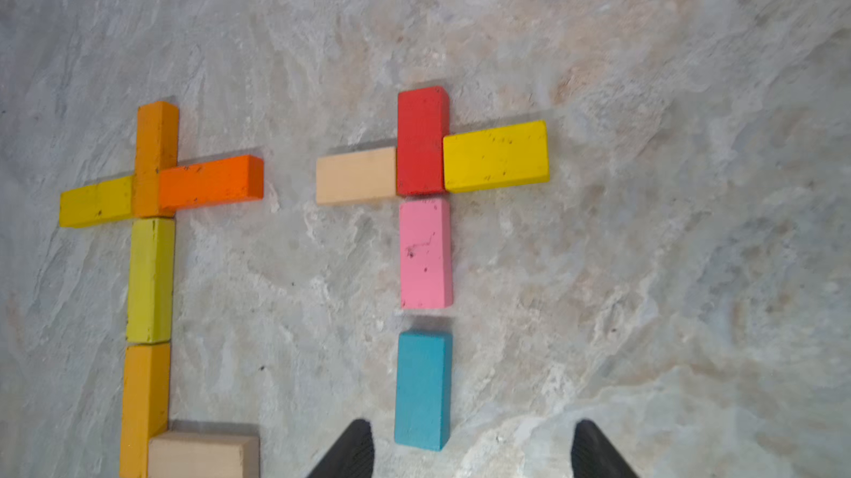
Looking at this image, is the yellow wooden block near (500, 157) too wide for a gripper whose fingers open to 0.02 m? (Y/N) Y
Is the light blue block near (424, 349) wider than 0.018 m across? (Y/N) Y
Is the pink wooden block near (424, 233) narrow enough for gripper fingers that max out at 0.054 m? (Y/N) Y
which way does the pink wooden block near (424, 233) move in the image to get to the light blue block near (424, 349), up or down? down
